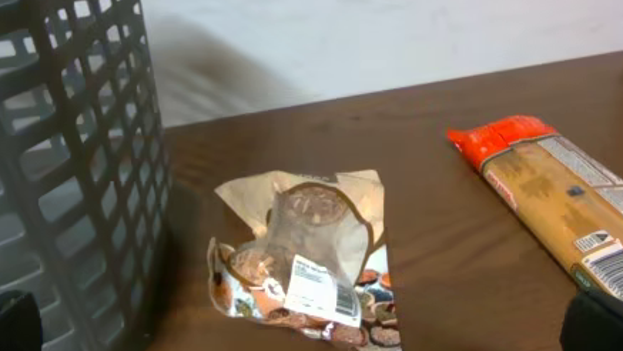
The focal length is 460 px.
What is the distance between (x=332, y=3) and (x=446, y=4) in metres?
0.151

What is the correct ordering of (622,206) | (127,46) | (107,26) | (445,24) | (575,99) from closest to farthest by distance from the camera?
(107,26) < (127,46) < (622,206) < (575,99) < (445,24)

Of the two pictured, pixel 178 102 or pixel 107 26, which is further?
pixel 178 102

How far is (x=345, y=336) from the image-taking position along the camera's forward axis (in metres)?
0.288

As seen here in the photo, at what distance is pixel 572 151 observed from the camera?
393mm

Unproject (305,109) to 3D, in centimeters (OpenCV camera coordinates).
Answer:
(-0.8, -8.9, 61.9)

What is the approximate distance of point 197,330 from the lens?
322 mm

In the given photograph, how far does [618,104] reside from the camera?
527 mm

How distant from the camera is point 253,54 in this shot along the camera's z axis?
594 millimetres

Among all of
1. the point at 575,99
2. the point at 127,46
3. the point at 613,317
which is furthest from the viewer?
the point at 575,99

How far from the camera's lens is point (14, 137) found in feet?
0.594

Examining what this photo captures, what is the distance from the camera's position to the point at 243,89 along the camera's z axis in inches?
24.24

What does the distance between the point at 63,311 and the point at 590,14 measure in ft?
2.336

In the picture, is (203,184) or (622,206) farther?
(203,184)

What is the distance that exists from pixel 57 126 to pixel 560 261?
1.057 ft

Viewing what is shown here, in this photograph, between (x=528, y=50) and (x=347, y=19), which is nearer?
(x=347, y=19)

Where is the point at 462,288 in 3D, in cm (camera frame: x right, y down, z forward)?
(10.6, 7.9, 32.5)

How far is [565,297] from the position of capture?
30.8 centimetres

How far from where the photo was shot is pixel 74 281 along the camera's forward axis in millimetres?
227

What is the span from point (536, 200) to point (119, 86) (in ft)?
1.021

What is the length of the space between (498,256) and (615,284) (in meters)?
0.080

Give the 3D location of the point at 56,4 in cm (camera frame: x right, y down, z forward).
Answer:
(-11.0, -7.4, 19.6)

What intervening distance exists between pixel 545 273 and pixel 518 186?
0.080 metres
